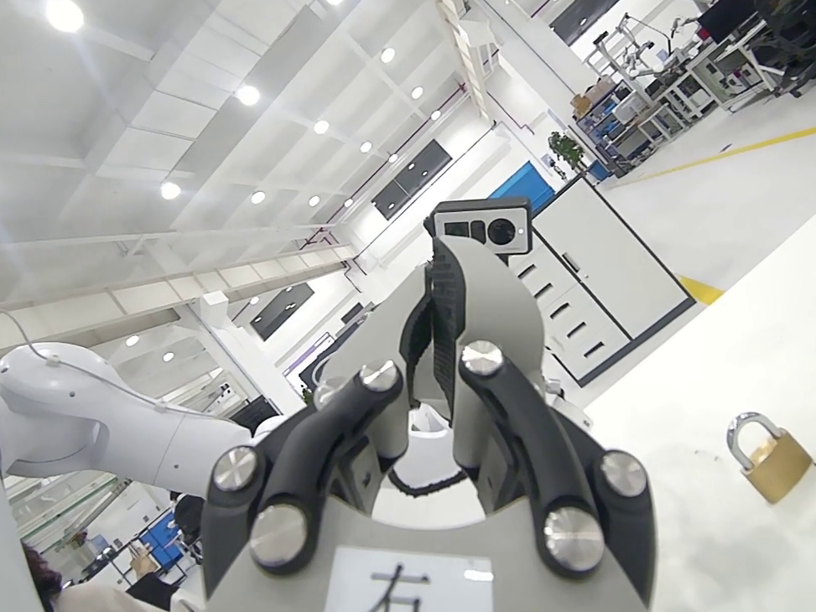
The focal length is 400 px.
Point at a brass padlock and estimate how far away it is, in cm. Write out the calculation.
Pixel: (781, 463)
Endpoints: (743, 474), (786, 431)
Span in pixels = √((786 - 743)² + (474 - 431)²) = 61 px
True span ≈ 4.3 cm
Distance = focal length · true span / span in pixels = 400 · 4.3 / 61 = 28.2 cm
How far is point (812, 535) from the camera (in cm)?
22.7
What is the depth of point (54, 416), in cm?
39.2
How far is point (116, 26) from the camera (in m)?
2.586
